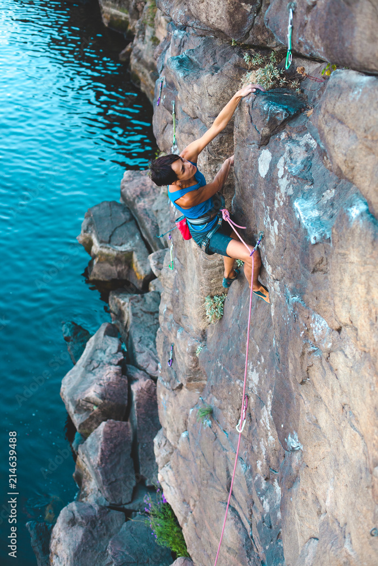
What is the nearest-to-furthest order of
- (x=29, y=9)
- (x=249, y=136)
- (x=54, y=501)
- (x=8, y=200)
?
(x=249, y=136) → (x=54, y=501) → (x=8, y=200) → (x=29, y=9)

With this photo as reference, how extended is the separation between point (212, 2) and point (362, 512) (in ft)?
17.0

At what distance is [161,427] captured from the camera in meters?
9.41

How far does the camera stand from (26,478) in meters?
10.5

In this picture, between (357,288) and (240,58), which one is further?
(240,58)

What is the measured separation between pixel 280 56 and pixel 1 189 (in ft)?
48.3

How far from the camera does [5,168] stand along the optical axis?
18016mm

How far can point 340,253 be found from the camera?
331 cm

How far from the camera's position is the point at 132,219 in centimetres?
1514

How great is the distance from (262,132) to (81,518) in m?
8.06

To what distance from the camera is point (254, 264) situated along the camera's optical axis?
475 centimetres

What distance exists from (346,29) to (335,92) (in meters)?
0.41

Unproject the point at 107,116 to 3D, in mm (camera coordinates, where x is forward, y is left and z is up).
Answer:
(22016, 3937, 8025)

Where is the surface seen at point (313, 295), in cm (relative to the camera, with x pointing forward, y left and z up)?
(375, -102, -10)

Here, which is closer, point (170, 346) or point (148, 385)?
point (170, 346)

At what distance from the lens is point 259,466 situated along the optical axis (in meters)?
5.41

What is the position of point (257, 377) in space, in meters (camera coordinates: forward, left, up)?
(5.26, -0.79, -1.09)

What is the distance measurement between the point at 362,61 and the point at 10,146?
18750mm

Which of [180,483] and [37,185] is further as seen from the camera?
[37,185]

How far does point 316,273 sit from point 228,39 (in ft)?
11.5

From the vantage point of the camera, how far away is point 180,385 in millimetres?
7996

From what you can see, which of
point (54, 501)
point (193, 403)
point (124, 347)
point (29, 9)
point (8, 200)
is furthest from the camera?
point (29, 9)

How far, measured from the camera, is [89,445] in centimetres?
998
